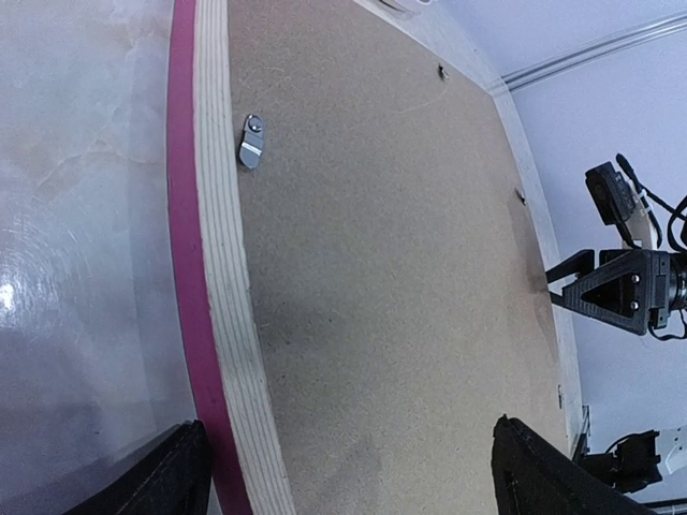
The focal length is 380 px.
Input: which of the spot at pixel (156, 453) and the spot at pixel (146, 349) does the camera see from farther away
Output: The spot at pixel (146, 349)
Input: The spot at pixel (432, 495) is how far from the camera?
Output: ~151 mm
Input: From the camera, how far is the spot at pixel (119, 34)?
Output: ~100 mm
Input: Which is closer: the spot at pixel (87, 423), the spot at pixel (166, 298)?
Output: The spot at pixel (87, 423)
